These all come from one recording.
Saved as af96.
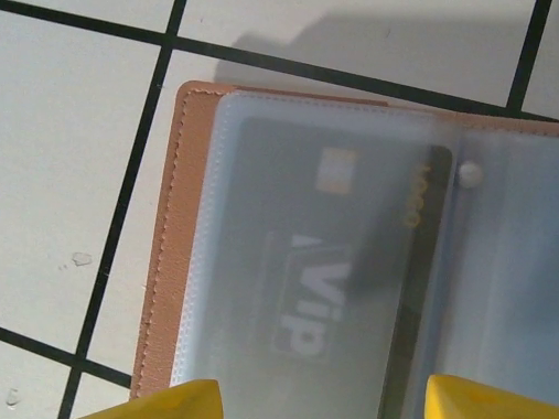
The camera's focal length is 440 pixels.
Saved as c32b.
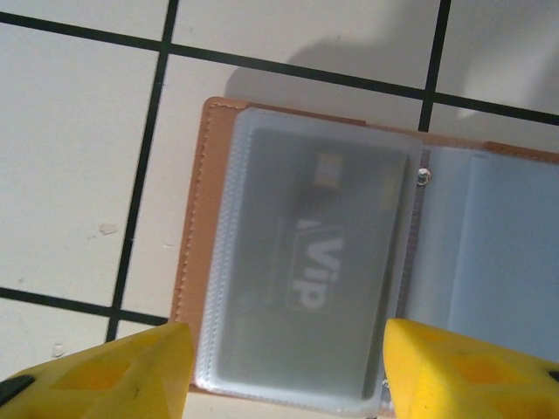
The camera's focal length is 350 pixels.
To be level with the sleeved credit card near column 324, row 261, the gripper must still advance 1 inch.
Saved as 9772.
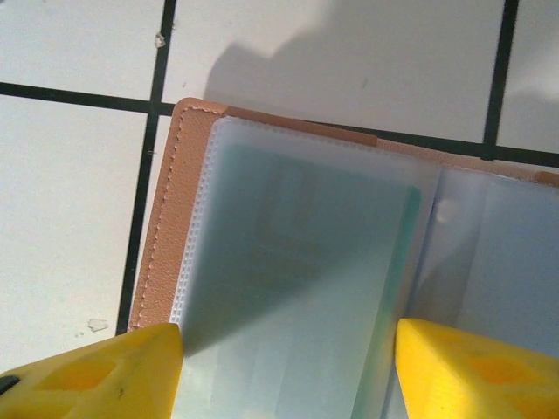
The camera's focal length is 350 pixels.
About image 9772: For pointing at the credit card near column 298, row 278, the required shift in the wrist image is up.
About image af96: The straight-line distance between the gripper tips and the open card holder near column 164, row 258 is 2 inches.
